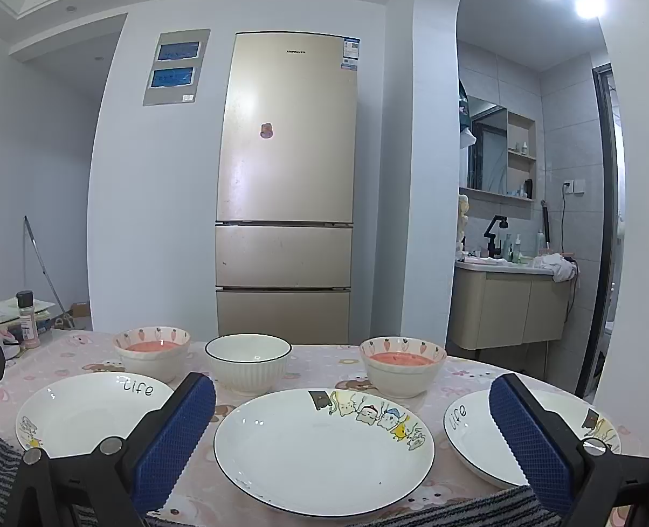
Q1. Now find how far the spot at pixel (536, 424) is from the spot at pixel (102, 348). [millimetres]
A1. 655

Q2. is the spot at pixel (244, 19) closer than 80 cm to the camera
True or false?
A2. false

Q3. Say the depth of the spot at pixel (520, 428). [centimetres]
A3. 7.5

